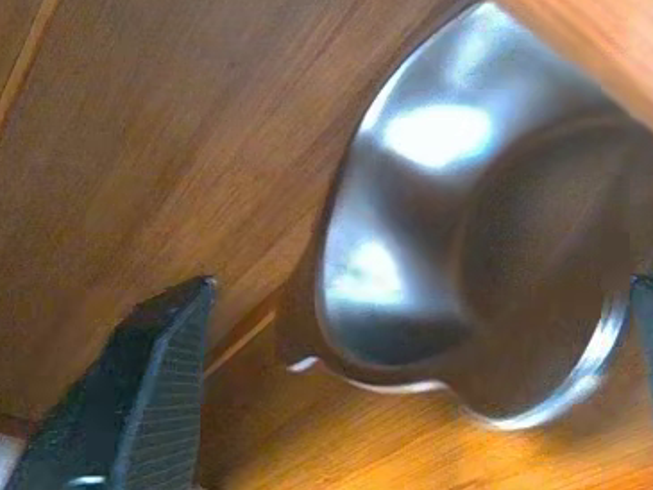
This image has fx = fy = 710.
How far back from the lens is the spot at (18,478)? Answer: It's roughly 2.9 in from the lens.
depth from camera for the spot at (54,474) Answer: 2.8 in.
What depth does the camera see the spot at (95,394) at? Answer: It's about 3.3 in away.
Could you estimate how far the spot at (161,317) is from the camera? Answer: The camera is 3.8 in from the spot at (161,317).
What's the depth of the spot at (52,431) in this frame? Answer: 3.1 in or so.
Tell me how far into the scene the spot at (115,372) sits, measured from the camera. Answer: 3.4 in, roughly.
Between the spot at (52,431) and the spot at (161,317), what's the distance? Answer: I get 0.9 in.
